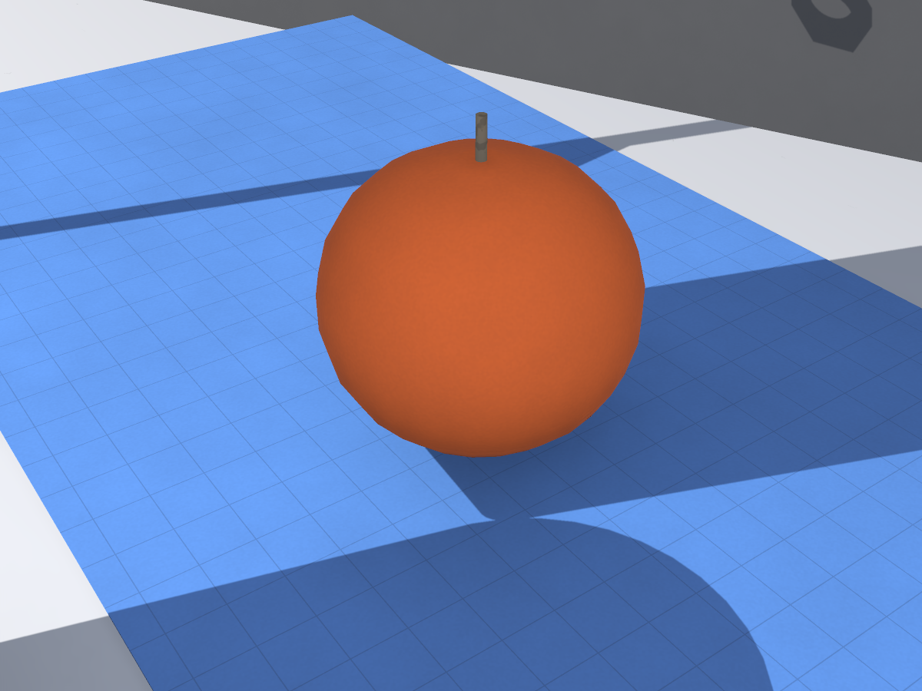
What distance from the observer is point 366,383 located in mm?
235

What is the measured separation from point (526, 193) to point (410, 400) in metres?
0.048

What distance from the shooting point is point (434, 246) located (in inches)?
8.71

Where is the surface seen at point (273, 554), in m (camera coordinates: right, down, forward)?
(-0.040, 0.044, 0.236)

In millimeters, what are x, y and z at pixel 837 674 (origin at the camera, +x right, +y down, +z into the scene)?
(71, 62, 210)

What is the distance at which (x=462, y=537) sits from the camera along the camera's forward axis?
0.240 m

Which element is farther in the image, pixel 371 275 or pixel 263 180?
pixel 263 180

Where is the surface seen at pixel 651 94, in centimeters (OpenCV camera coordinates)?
(12.5, -16.5, 72.9)

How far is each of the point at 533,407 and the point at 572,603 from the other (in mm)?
40

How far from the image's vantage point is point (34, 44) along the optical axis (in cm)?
49.4

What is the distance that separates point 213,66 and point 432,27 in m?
0.348

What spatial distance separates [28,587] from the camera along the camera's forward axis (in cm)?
22.9

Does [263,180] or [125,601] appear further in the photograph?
[263,180]

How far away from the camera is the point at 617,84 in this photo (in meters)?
0.739

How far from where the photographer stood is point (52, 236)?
0.349 m

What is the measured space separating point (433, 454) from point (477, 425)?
0.034 m

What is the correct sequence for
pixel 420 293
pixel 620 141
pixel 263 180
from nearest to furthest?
pixel 420 293, pixel 263 180, pixel 620 141

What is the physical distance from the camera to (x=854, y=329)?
0.305 meters

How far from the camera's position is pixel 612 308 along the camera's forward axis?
230 mm

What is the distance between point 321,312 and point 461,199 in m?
0.042

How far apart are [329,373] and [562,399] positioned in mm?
80

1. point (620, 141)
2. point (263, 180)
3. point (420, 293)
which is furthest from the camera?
point (620, 141)

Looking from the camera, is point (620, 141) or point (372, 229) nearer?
point (372, 229)
